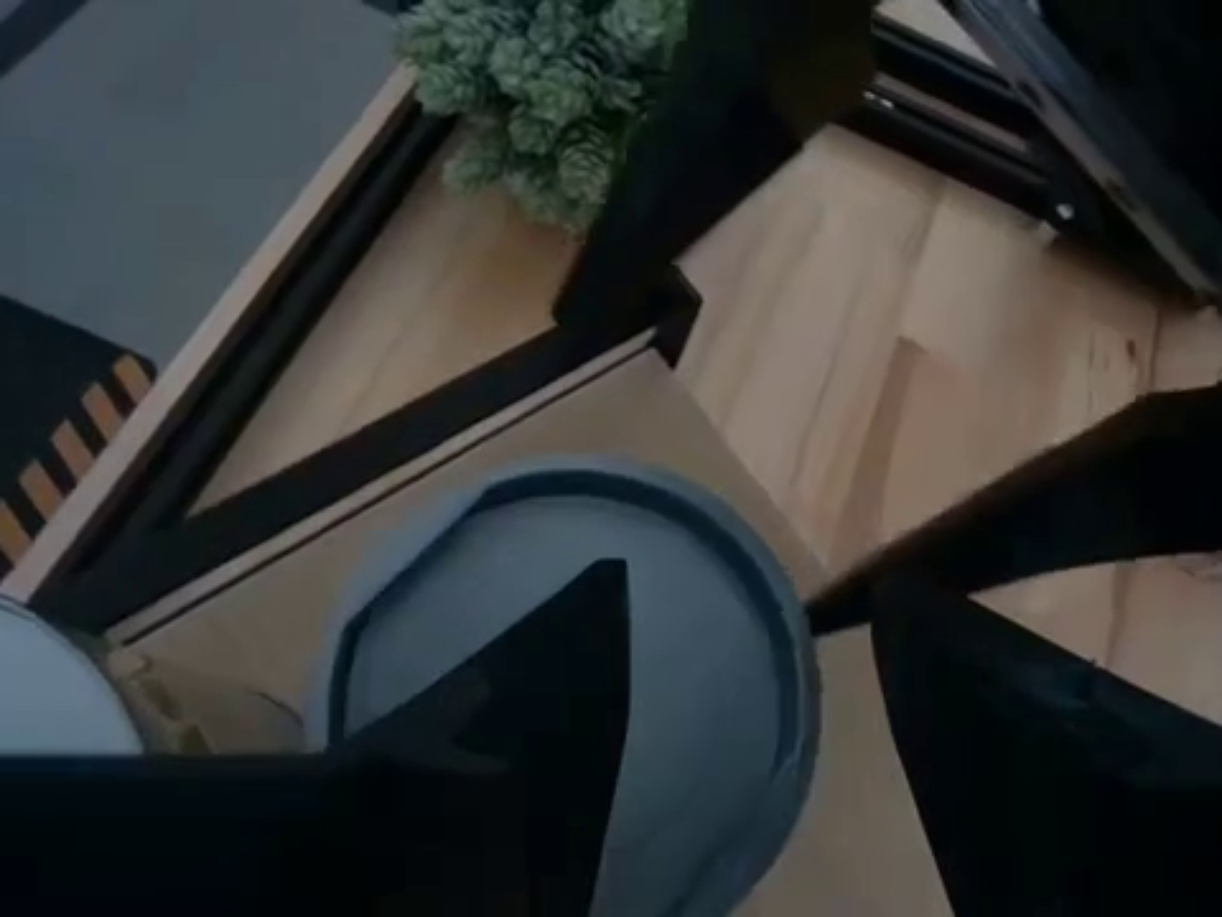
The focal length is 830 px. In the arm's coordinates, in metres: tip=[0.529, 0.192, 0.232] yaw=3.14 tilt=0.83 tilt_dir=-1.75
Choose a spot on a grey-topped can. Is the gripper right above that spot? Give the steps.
Grey-topped can: pixel (709, 668)
Going straight down, the gripper lands at: (754, 626)
Offset right in the image ≈ -0.007 m
Offset up in the image ≈ -0.006 m
Image right, in the arm's axes = (cos(yaw), sin(yaw)) = (cos(3.14), sin(3.14)) = (-1.000, 0.002)
Image up, in the arm's axes = (-sin(yaw), cos(yaw)) = (-0.002, -1.000)
Move = offset right × image right + offset up × image up = -0.007 × (-1.000, 0.002) + (-0.006) × (-0.002, -1.000) = (0.007, 0.006) m
Goal = tip + move = (0.529, 0.192) + (0.007, 0.006) = (0.536, 0.198) m
Distance to move = √(0.007² + 0.006²) = 0.009 m
Lined up (within 0.02 m)? 0.009 < 0.02, so yes
